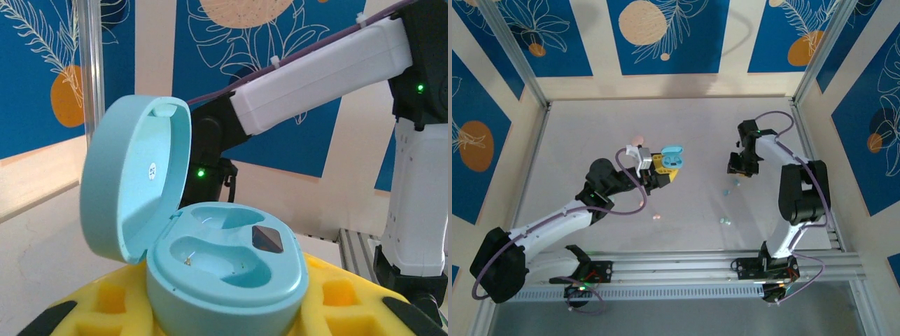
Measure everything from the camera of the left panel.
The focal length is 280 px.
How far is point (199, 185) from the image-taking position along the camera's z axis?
33.7 centimetres

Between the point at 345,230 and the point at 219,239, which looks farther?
the point at 345,230

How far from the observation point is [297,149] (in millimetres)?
683

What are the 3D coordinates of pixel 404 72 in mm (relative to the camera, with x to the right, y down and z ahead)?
(189, -99, 287)

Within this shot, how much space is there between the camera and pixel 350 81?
0.279m

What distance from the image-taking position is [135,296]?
72mm

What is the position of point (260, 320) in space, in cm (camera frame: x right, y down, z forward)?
(0.8, 3.4, 6.1)

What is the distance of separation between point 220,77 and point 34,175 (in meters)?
0.513

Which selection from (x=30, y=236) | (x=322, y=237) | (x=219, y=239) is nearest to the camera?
(x=219, y=239)

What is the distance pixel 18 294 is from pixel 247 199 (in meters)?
0.522

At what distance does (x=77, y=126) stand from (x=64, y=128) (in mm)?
45

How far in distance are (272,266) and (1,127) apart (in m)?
0.690

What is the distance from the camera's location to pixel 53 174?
71.2 centimetres

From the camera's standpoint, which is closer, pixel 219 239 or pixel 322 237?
pixel 219 239

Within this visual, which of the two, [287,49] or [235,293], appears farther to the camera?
[287,49]

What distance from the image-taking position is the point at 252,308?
6.1 centimetres

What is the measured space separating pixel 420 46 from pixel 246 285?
0.283 meters

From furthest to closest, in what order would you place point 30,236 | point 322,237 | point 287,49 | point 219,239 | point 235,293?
point 322,237 > point 287,49 > point 30,236 > point 219,239 > point 235,293

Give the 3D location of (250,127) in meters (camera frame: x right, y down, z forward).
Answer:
(0.029, -0.045, 0.303)

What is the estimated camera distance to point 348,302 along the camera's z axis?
74 mm

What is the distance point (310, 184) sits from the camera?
70.3 cm

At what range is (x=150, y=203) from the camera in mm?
108

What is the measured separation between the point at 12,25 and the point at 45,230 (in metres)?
0.420
